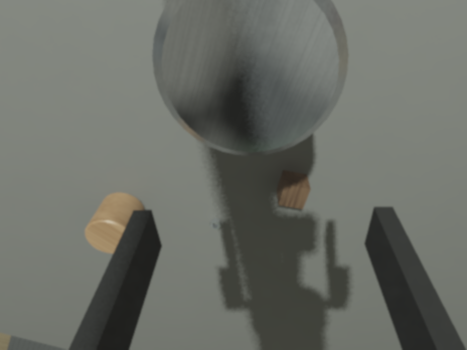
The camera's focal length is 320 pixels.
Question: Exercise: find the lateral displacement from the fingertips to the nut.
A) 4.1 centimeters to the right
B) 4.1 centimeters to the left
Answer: B)

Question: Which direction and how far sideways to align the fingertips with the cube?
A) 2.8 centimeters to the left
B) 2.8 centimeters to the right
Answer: B)

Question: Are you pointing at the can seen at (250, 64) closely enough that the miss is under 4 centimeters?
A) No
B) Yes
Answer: A)

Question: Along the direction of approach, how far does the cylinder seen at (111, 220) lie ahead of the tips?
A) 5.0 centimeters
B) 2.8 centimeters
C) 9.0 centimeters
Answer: C)

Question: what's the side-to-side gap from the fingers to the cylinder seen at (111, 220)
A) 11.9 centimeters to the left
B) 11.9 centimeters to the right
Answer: A)

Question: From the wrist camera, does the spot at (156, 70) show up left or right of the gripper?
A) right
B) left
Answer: B)

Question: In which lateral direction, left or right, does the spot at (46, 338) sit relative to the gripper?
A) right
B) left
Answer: B)

